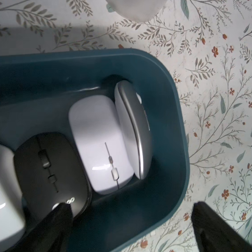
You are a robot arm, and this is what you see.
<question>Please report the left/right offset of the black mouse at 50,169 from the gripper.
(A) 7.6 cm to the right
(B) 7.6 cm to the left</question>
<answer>(B) 7.6 cm to the left</answer>
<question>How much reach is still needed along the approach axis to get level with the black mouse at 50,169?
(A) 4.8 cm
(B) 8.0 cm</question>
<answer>(A) 4.8 cm</answer>
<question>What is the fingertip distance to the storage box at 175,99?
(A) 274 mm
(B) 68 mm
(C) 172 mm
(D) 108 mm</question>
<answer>(D) 108 mm</answer>
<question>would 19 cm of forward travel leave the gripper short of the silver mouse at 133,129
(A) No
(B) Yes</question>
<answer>(A) No</answer>
